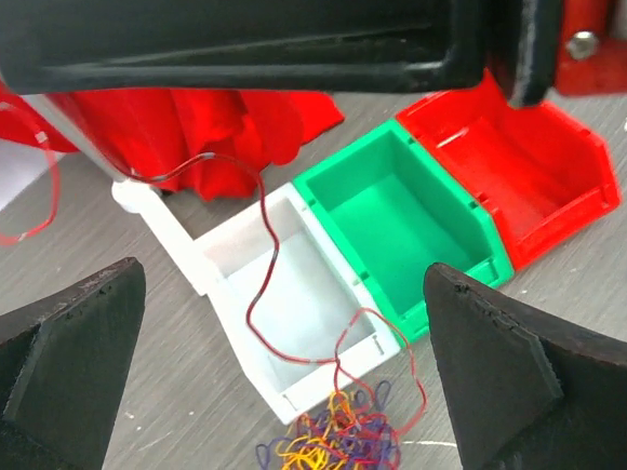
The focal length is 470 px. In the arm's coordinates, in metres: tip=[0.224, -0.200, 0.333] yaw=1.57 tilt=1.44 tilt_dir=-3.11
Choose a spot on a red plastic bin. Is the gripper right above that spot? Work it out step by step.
Red plastic bin: pixel (524, 157)
Where the gripper would land: (282, 269)
Offset right in the image ~ 0.183 m
Offset up in the image ~ 0.247 m
Image right, in the arm's axes = (cos(yaw), sin(yaw)) = (cos(1.57), sin(1.57)) = (0.001, 1.000)
Image up, in the arm's axes = (-sin(yaw), cos(yaw)) = (-1.000, 0.001)
Move = offset right * image right + offset up * image up = 0.183 * (0.001, 1.000) + 0.247 * (-1.000, 0.001) = (-0.247, 0.183) m
Target = tip + move = (0.224, -0.200) + (-0.247, 0.183) = (-0.023, -0.017) m
Length of the move = sqrt((-0.247)**2 + 0.183**2) = 0.307 m
Lined up (within 0.02 m)? 0.307 >= 0.02, so no
